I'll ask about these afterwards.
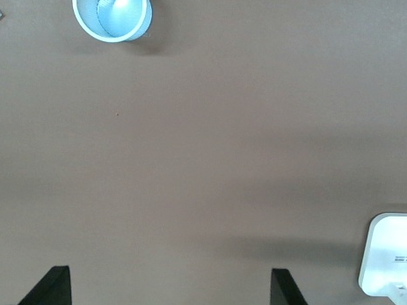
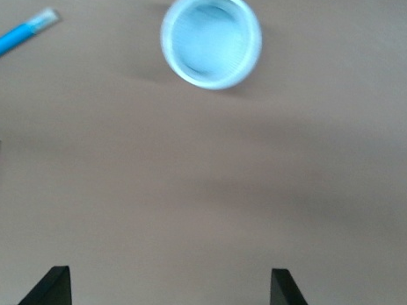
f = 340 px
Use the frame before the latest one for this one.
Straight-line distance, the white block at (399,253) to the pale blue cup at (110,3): 63.8 cm.
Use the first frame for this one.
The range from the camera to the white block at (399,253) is 60.9 cm.
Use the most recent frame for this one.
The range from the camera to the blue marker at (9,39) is 39.2 cm.
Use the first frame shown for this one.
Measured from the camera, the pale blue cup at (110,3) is 48.5 cm away.
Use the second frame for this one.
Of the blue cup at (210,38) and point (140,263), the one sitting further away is point (140,263).
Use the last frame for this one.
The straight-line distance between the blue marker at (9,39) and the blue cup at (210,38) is 23.7 cm.
